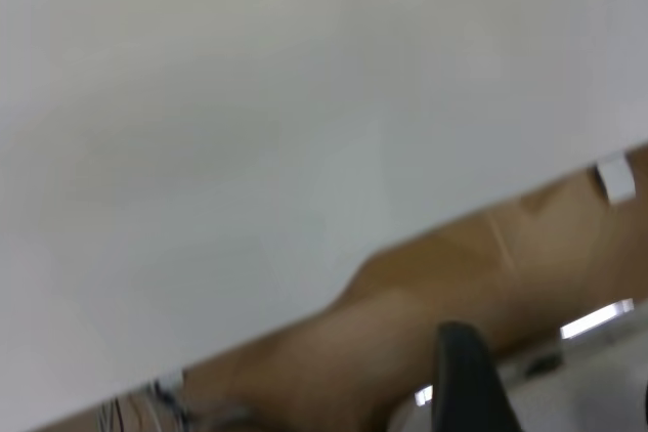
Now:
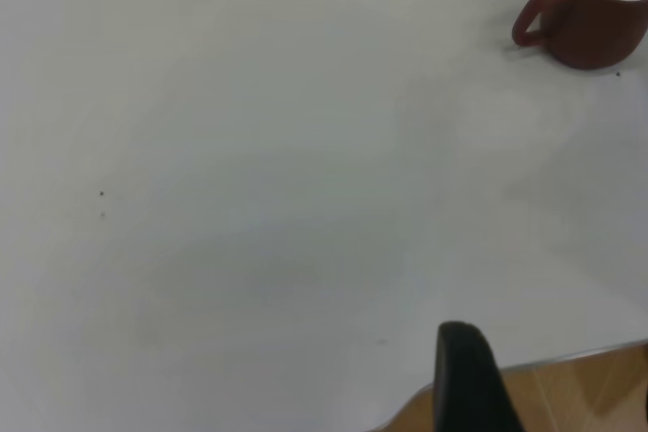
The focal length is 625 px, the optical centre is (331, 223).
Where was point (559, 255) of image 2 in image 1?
[488, 97]
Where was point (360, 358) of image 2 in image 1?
[296, 244]
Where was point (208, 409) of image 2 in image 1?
[146, 325]
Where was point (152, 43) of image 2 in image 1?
out of view
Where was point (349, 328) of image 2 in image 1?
[280, 214]
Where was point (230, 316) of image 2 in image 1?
[149, 225]
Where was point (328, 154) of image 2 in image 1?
[221, 17]
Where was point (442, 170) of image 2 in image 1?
[354, 18]
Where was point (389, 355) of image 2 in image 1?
[326, 236]
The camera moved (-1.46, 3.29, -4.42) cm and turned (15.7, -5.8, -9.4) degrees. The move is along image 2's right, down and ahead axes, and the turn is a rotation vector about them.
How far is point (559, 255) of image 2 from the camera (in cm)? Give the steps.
Same point in image 1: (488, 97)
Lens distortion: small
Corrected for the turn = (488, 97) rotated by (-15.7, 5.8, 9.4) degrees = (560, 301)
Shift in y = 301 - 255 = 46 px
Pixels from centre = 301 - 223 = 78 px
Depth = (focal length × move down - pixels from centre × move ahead) / shift = (625 × 3.29 - 78 × (-4.42)) / 46 = (2056.25 - (-344.76)) / 46 = 2401.01 / 46 = 52.2 cm
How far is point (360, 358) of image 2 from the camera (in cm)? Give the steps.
Same point in image 1: (296, 244)
Lens distortion: small
Corrected for the turn = (296, 244) rotated by (-15.7, 5.8, 9.4) degrees = (342, 420)
Shift in y = 420 - 358 = 62 px
Pixels from centre = 420 - 223 = 197 px
Depth = (focal length × move down - pixels from centre × move ahead) / shift = (625 × 3.29 - 197 × (-4.42)) / 62 = (2056.25 - (-870.74)) / 62 = 2926.99 / 62 = 47.2 cm
